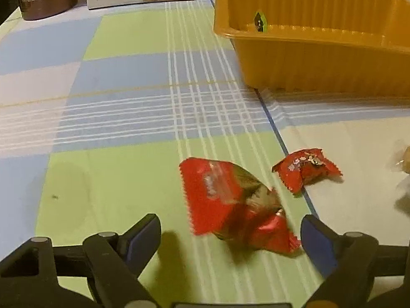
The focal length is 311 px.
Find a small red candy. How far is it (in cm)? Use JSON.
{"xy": [306, 167], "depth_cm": 20.1}
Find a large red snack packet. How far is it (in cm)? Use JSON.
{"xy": [235, 205], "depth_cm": 14.4}
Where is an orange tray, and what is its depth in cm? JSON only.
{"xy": [343, 77], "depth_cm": 26.4}
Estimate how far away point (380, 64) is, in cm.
24.7
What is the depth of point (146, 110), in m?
0.259
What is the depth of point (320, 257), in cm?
11.2
